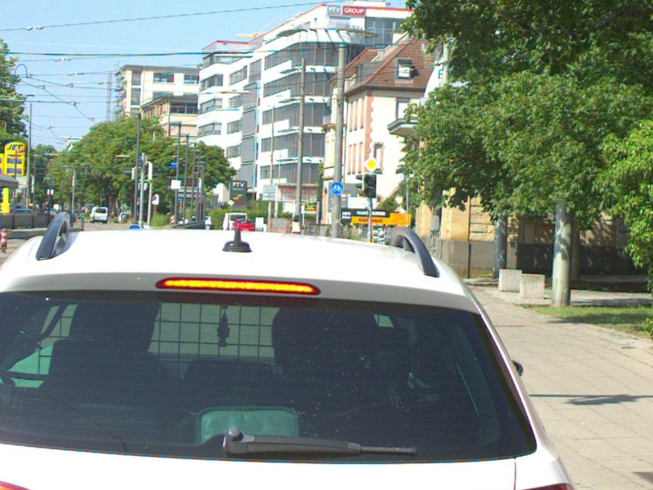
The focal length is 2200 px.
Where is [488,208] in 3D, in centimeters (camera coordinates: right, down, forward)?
(440, -98, 5992)

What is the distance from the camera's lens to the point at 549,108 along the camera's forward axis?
40.6 metres

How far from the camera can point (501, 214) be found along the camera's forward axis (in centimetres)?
5990

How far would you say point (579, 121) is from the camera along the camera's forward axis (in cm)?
4023

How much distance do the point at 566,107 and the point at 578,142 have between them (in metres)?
1.35

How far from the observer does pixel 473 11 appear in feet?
98.7

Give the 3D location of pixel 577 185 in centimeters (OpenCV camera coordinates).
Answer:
(460, -109, 4046)

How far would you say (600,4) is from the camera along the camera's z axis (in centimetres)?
3025

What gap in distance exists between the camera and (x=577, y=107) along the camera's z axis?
4018 cm

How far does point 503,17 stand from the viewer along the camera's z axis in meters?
30.1

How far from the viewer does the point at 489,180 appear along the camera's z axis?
178 ft

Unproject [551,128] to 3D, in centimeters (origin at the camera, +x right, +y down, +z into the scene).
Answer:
(421, -216, 4123)

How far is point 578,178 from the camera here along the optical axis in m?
40.5
